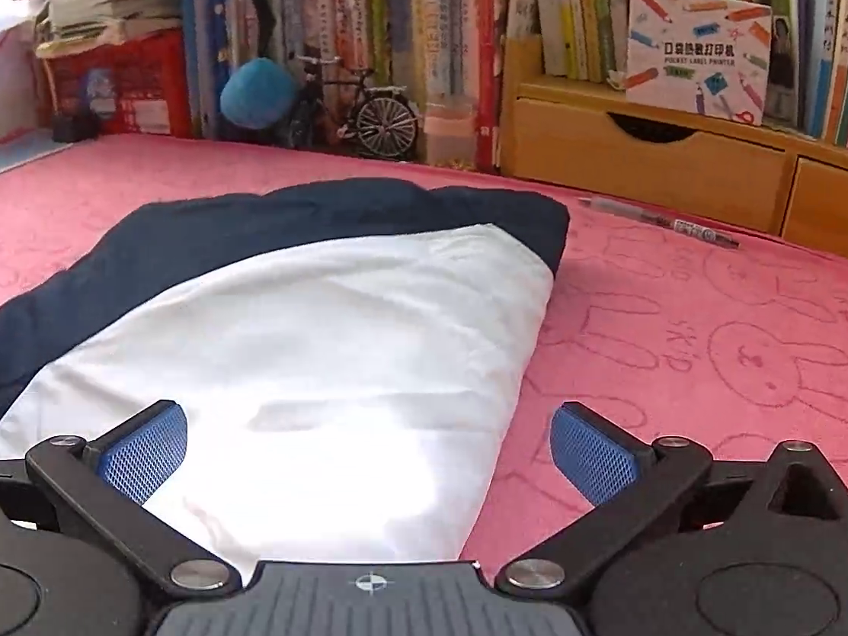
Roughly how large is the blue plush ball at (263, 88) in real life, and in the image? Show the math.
Physical span ≈ 7.5 cm
Edges: (237, 125), (280, 66)
Span in the image = sqrt((280 - 237)^2 + (125 - 66)^2) = 73 px
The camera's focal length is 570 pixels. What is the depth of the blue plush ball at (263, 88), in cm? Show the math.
Depth = focal length * physical span / span in the image = 570 * 7.5 / 73 = 58.6 cm
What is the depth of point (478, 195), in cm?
30.7
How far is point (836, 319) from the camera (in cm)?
28.5
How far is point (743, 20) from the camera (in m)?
0.329
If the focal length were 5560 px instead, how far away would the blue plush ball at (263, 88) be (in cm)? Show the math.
Depth = focal length * physical span / span in the image = 5560 * 7.5 / 73 = 571.2 cm
